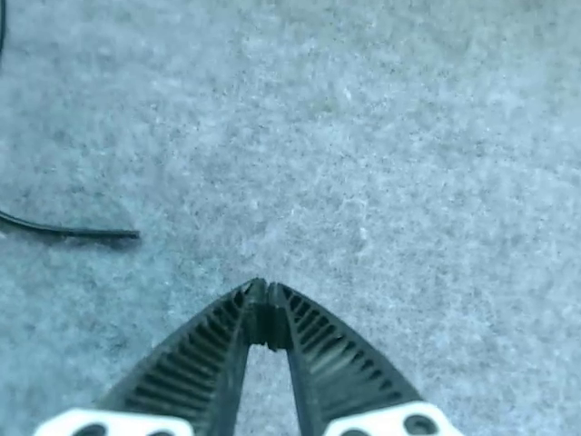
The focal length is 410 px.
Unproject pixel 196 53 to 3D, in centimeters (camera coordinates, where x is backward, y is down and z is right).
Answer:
(-19.1, -7.7, -4.8)

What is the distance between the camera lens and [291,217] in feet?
0.555

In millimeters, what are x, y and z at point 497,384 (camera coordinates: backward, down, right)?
(-157, 63, 76)

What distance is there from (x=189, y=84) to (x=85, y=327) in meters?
0.110

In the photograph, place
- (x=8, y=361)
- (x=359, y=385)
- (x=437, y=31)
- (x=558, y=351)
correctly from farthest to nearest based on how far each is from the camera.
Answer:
(x=437, y=31), (x=558, y=351), (x=8, y=361), (x=359, y=385)

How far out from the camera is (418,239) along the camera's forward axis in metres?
0.172

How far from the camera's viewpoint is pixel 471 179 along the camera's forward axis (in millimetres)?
185

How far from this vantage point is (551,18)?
8.73 inches

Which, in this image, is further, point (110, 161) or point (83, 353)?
point (110, 161)

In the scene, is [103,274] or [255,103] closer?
[103,274]

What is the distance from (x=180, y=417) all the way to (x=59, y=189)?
12.3 cm

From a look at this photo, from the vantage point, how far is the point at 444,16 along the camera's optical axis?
0.214 m

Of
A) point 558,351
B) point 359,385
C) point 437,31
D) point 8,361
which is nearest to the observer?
point 359,385

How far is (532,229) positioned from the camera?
18.0 cm

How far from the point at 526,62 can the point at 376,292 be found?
0.146 m

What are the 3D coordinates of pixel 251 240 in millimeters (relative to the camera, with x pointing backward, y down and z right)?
(-165, 9, -20)

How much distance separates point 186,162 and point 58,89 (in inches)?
2.58

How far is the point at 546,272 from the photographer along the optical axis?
0.570 feet

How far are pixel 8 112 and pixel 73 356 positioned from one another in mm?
107

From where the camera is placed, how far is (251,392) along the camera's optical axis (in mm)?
148

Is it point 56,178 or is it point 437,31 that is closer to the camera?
point 56,178

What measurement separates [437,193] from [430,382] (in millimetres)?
78

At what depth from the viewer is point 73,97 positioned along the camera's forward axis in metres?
0.178
